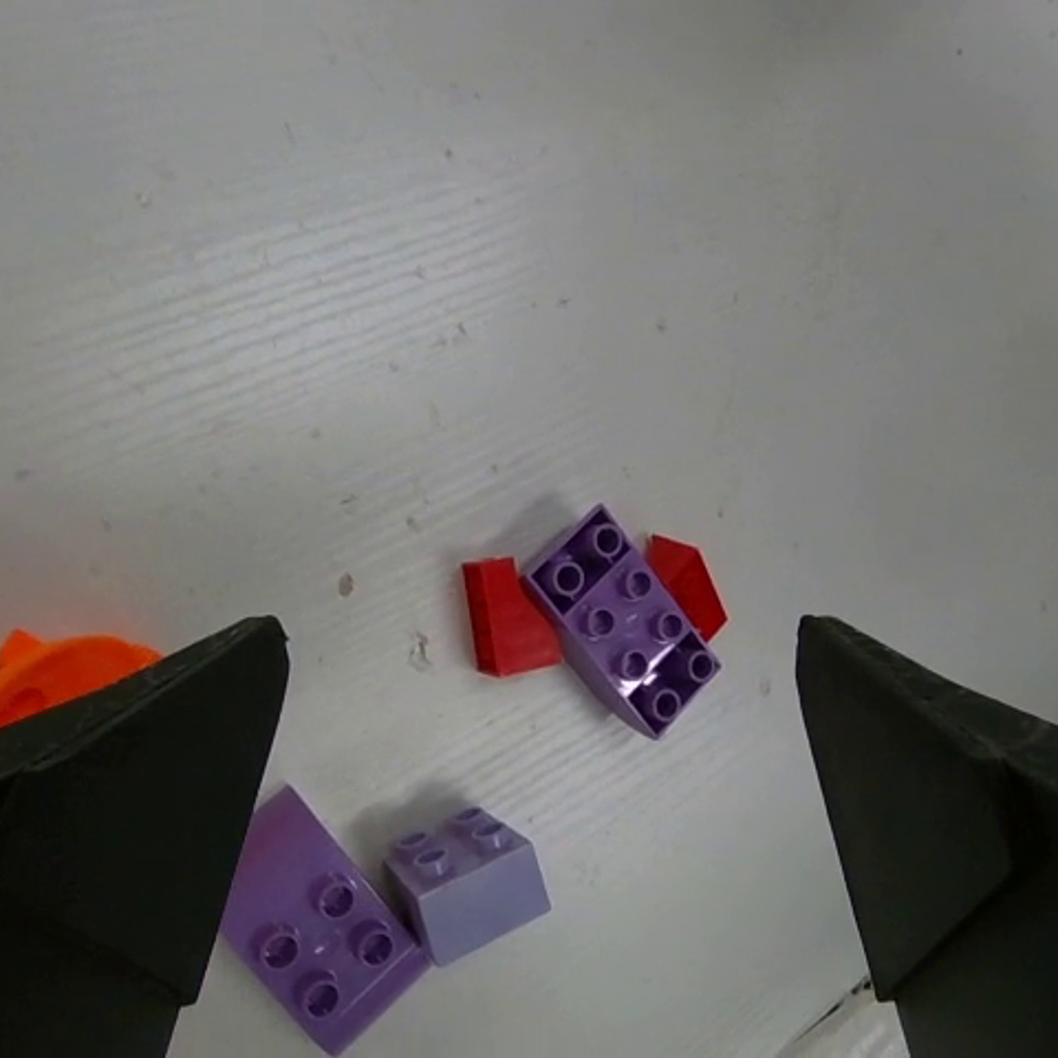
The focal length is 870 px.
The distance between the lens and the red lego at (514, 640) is twenty-three centimetres.
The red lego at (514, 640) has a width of two centimetres.
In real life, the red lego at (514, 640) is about three centimetres long.
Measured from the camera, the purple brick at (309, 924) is twenty centimetres away.
